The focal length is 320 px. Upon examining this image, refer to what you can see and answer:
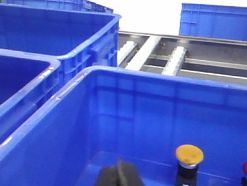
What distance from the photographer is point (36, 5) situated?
1088 mm

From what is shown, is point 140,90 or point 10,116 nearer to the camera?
point 10,116

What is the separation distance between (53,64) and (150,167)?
21.6 centimetres

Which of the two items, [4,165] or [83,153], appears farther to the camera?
[83,153]

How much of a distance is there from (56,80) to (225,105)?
0.792ft

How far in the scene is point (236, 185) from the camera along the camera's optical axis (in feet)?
1.552

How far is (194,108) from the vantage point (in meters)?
0.451

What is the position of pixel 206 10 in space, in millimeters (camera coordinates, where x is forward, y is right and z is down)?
(1021, 255, -254)

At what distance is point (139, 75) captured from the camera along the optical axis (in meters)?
0.457

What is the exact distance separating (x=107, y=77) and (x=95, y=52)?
0.386ft

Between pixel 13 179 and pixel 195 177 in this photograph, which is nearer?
pixel 13 179

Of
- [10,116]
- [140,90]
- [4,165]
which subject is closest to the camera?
[4,165]

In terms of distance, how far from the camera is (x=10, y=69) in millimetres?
514

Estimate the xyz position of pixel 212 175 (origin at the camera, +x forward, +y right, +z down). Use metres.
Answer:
(0.488, 0.132, 0.123)

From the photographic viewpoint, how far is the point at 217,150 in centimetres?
46.9

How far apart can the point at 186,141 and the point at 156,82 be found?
10.1 cm

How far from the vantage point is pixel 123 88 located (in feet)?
1.553

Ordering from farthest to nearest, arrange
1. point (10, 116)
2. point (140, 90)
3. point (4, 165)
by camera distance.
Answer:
point (140, 90) → point (10, 116) → point (4, 165)

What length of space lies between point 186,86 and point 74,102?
0.153 metres

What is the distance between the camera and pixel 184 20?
103.7 cm

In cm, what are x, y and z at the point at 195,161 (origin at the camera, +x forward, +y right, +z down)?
(42.5, 9.4, 8.9)

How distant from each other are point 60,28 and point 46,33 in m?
0.042

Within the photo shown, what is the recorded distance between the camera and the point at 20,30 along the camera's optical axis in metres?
0.832
